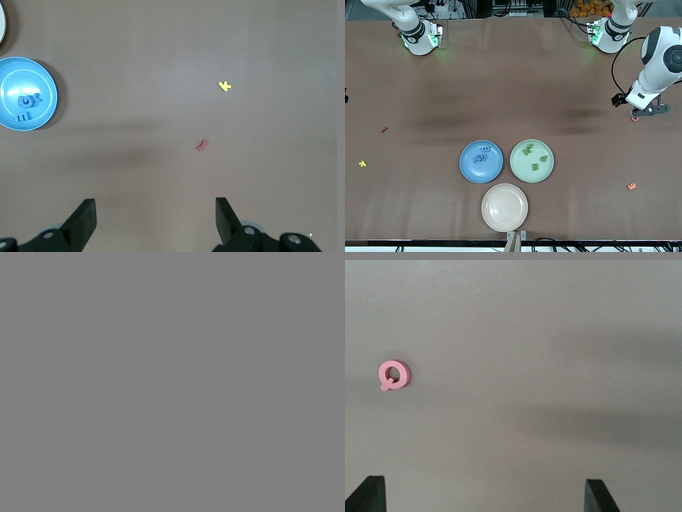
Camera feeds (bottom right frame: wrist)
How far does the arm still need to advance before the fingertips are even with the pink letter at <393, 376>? 21.1 cm
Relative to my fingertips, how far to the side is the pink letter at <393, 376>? 11.4 cm left
